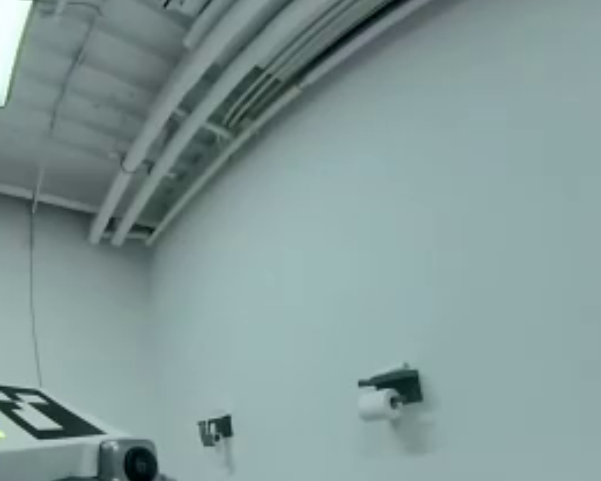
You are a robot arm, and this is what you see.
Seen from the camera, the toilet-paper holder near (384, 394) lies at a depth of 0.90 m.
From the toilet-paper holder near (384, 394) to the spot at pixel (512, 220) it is 0.61 m.
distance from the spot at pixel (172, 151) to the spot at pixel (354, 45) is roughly 1.16 m
